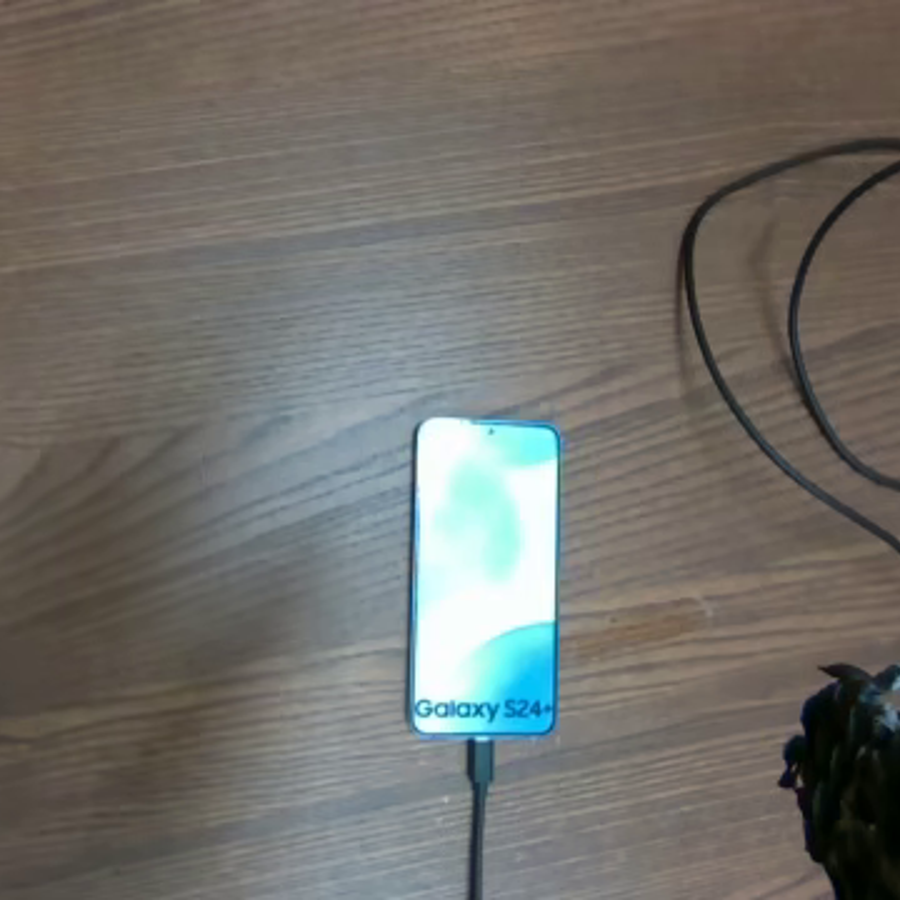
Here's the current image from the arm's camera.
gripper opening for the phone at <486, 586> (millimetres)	74
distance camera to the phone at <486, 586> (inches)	16.2
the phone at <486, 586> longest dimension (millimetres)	158
